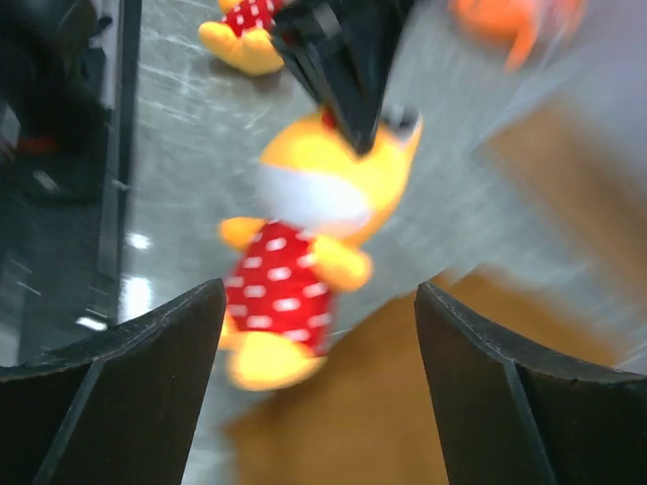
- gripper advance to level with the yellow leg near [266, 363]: 0.9 cm
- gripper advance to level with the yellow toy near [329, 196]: 9.5 cm
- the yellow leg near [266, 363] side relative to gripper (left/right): Left
